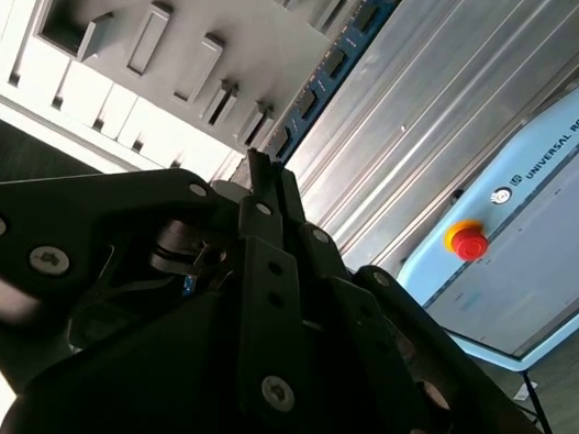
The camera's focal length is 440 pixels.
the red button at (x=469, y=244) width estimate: 3 centimetres
